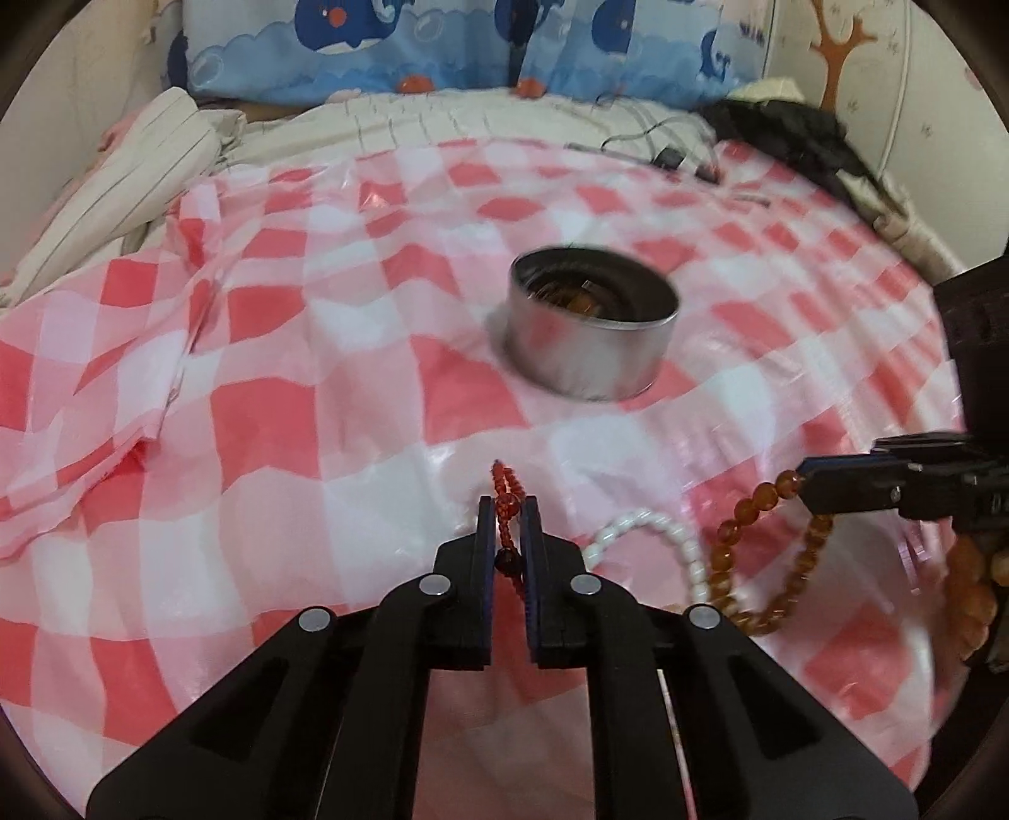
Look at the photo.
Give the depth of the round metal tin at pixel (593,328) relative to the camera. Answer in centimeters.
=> 17.2 cm
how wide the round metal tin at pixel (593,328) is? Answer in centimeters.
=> 8.9 cm
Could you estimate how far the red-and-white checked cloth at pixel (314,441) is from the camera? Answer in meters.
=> 0.150 m
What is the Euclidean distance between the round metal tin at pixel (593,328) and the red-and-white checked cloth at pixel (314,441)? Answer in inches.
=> 5.2 in
